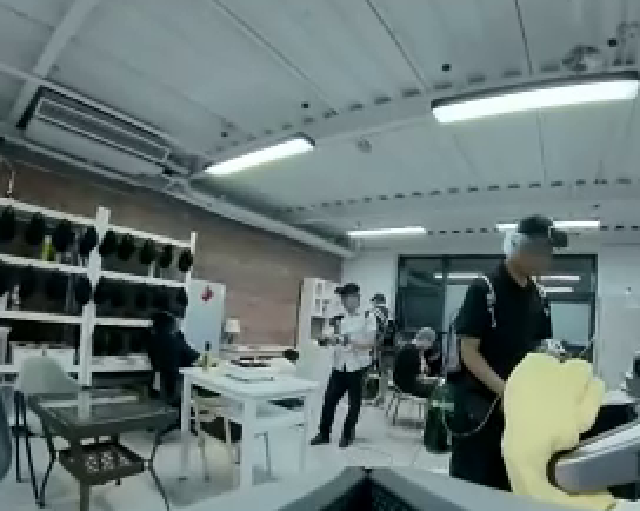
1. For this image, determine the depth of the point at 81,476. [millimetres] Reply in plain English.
The depth of the point at 81,476 is 1379 millimetres.
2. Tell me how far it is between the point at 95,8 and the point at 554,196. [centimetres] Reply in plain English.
Going straight from the point at 95,8 to the point at 554,196 covers 457.7 centimetres.
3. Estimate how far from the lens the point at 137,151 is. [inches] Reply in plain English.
In this image, the depth of the point at 137,151 is roughly 130.9 inches.
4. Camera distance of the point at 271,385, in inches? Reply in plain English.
In this image, the depth of the point at 271,385 is roughly 85.8 inches.
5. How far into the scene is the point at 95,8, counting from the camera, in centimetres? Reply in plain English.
Looking through the camera, the point at 95,8 is about 187.9 centimetres away.
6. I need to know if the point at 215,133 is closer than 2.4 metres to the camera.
no
